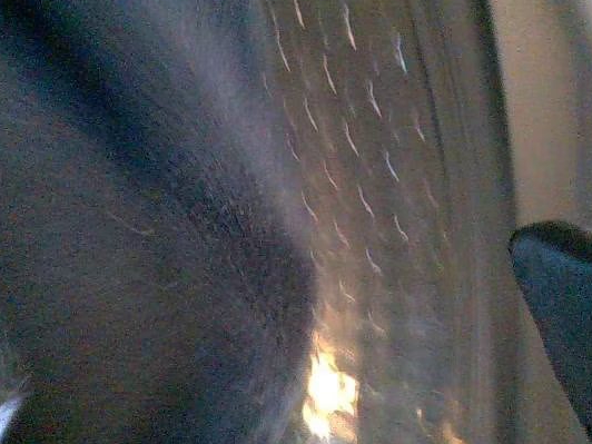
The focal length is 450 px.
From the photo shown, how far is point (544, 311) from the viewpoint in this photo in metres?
0.084

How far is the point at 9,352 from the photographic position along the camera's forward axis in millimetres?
69

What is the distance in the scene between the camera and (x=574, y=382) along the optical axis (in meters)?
0.077

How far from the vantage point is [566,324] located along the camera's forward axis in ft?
0.256

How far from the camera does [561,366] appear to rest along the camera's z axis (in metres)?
0.081

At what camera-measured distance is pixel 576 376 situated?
3.00 inches
